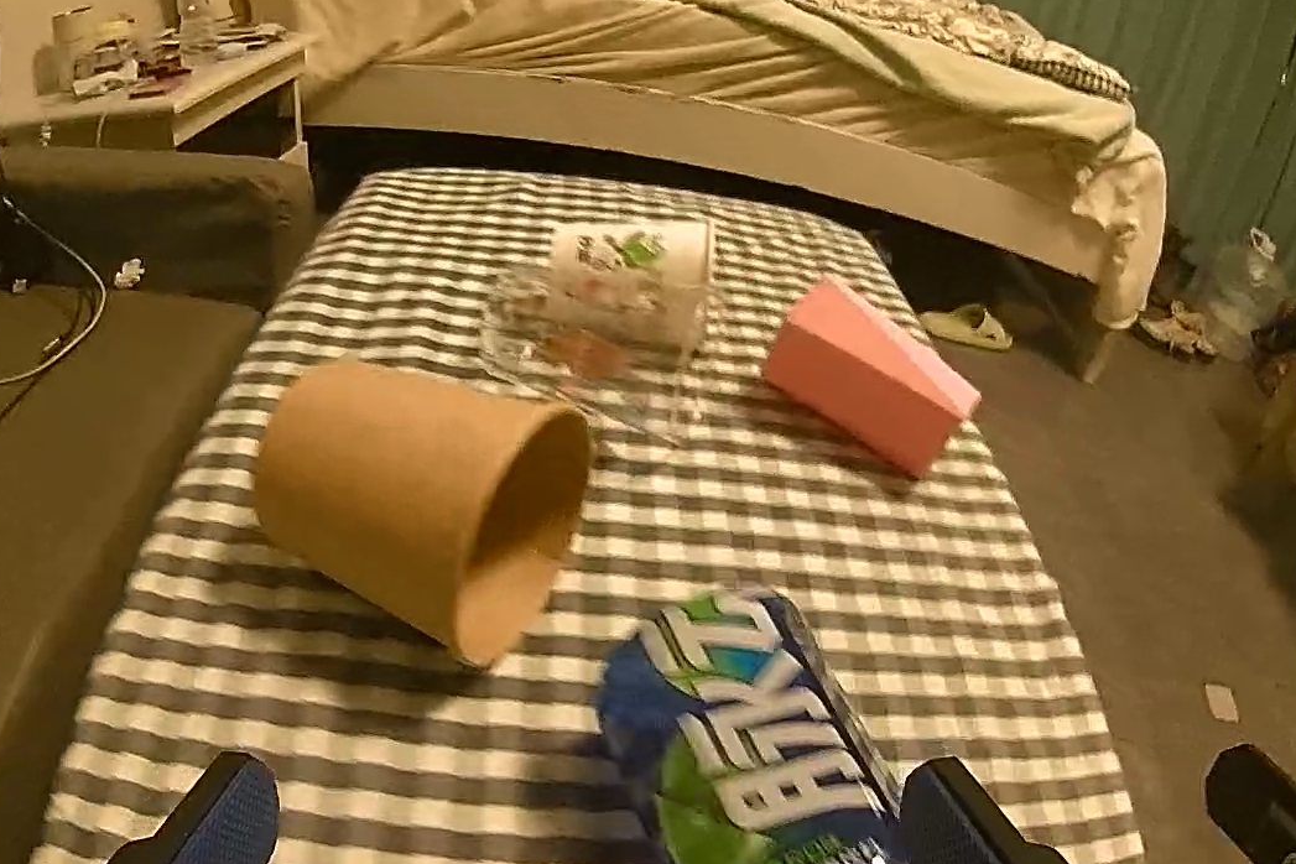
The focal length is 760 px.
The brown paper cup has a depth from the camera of twenty-one centimetres.
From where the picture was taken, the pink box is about thirty-three centimetres away.
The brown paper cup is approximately seven centimetres in width.
